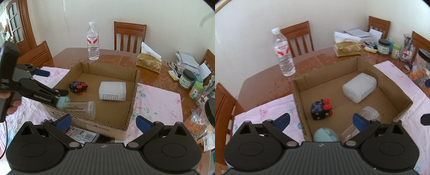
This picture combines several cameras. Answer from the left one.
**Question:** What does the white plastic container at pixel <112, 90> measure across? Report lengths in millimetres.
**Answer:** 83

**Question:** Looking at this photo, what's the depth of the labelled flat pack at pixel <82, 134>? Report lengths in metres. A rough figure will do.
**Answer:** 0.24

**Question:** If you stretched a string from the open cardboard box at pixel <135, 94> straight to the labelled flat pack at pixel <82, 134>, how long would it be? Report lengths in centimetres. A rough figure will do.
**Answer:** 18

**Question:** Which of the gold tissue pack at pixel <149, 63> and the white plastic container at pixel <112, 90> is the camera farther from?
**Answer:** gold tissue pack

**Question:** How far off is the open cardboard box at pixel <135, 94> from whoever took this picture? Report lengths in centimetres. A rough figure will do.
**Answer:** 27

